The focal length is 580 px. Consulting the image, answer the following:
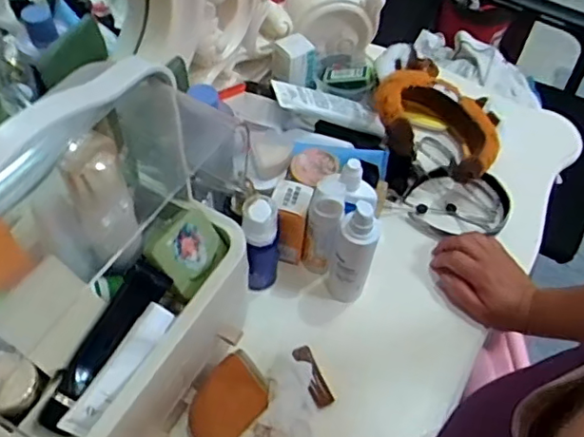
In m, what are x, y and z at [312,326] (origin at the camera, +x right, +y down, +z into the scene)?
(0.023, 0.121, 0.655)

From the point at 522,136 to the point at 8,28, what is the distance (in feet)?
2.49

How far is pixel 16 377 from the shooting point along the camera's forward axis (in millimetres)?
451

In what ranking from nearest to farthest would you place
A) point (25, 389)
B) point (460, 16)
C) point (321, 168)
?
point (25, 389), point (321, 168), point (460, 16)

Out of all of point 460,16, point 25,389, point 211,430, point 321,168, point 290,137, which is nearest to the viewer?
point 25,389

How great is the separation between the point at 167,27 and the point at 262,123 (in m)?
0.18

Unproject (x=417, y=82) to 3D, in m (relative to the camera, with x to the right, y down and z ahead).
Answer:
(0.173, -0.188, 0.805)

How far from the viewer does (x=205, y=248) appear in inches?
20.99

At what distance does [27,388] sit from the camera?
452 mm

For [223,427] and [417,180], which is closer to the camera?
[223,427]

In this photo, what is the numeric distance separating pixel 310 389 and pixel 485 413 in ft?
0.69

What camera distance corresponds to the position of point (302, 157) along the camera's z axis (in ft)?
2.26

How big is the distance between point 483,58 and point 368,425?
0.95 m

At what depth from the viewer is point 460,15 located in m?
1.92

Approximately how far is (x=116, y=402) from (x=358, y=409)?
25.7cm

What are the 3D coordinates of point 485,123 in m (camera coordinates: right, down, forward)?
(0.268, -0.132, 0.807)

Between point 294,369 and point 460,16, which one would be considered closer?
point 294,369

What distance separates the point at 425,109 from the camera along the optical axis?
82.2 cm

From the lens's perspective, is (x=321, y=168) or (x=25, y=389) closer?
(x=25, y=389)

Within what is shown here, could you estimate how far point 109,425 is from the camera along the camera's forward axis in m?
0.45

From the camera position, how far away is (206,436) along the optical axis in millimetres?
563

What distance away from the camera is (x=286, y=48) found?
0.76m

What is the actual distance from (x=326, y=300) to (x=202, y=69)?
314mm
